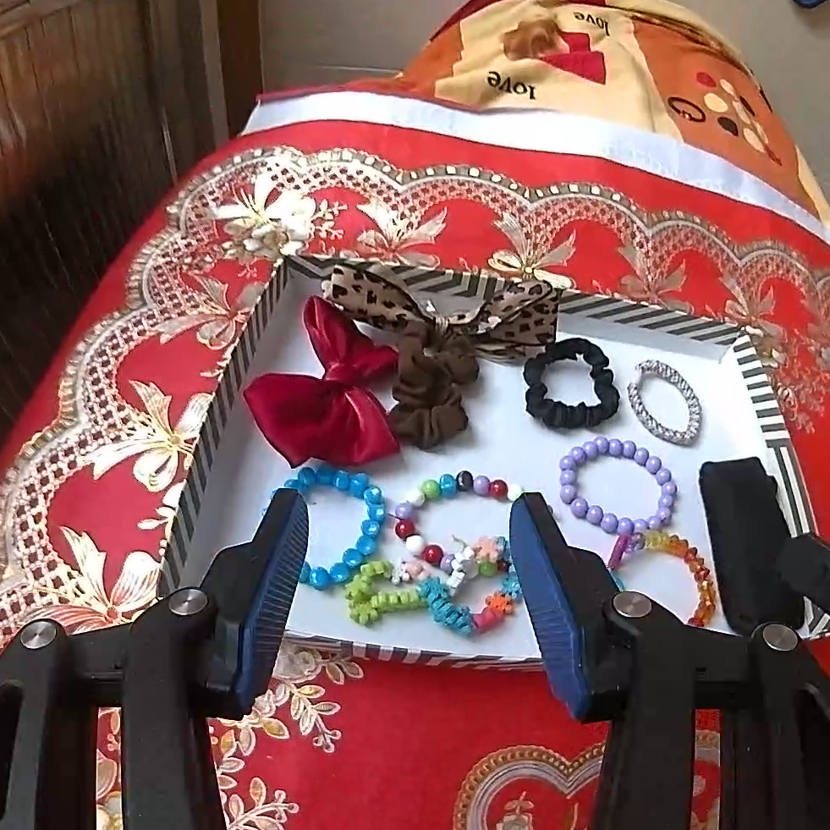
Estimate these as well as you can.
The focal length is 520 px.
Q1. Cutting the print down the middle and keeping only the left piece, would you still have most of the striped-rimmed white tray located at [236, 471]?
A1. yes

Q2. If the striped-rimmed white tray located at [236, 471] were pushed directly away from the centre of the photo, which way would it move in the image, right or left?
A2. left

